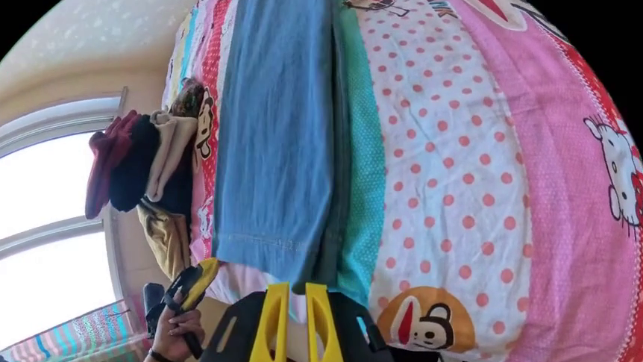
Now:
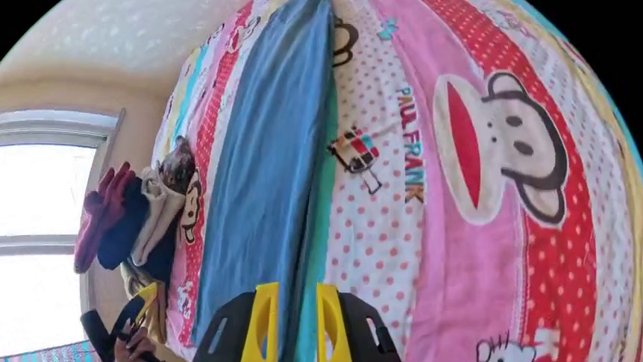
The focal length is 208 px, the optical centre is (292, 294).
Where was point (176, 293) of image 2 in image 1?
[197, 219]
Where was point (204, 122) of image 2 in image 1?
[207, 53]
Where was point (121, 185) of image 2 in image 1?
[128, 125]
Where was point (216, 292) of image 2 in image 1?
[237, 178]
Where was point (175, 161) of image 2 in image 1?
[183, 93]
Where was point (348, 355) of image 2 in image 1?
moved
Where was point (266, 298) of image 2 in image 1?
moved
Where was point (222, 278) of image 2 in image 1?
[242, 157]
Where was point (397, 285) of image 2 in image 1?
[462, 72]
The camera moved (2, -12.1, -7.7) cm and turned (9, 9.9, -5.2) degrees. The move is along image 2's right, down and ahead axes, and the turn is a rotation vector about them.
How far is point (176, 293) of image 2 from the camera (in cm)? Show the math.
Match in image 1: (197, 219)
Lens distortion: too large to triangulate
Estimated depth ≈ 48.0 cm
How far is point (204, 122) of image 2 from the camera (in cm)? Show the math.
Match in image 1: (207, 53)
Lens distortion: too large to triangulate
Estimated depth ≈ 39.6 cm
